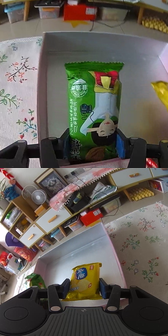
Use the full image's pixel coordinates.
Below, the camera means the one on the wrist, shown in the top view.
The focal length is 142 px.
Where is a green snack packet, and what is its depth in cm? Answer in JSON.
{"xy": [94, 103], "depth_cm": 11.0}
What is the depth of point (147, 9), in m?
1.021
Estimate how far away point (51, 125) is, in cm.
17.1
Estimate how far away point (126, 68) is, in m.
0.249
